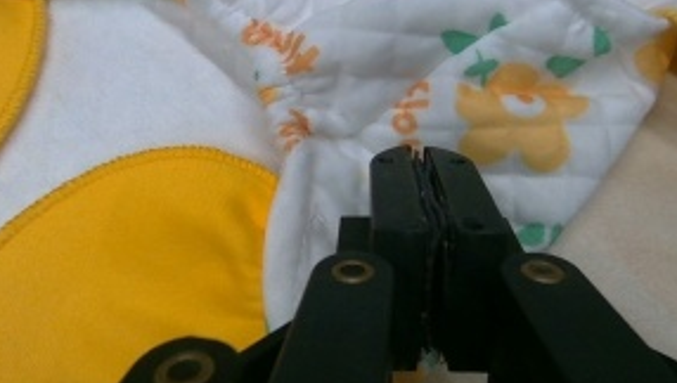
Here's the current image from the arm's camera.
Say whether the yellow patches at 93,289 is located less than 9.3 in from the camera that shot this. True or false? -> true
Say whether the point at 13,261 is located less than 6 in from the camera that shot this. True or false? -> true
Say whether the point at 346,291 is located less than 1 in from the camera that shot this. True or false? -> false
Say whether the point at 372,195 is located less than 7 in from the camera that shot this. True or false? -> true
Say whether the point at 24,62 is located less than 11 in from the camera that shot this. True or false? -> true
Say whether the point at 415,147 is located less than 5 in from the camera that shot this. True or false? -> true
